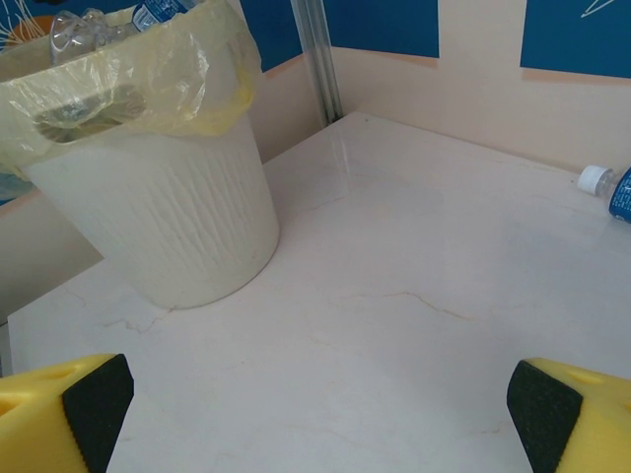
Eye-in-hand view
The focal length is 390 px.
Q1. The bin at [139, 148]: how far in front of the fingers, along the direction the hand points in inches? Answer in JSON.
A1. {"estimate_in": 10.3}

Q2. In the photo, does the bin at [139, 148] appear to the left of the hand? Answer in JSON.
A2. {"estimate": true}

